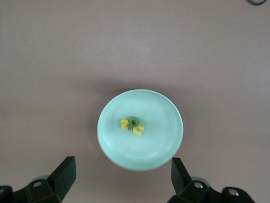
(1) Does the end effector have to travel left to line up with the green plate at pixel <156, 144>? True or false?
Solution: false
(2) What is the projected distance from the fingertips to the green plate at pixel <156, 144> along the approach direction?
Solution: That'd be 0.239 m.
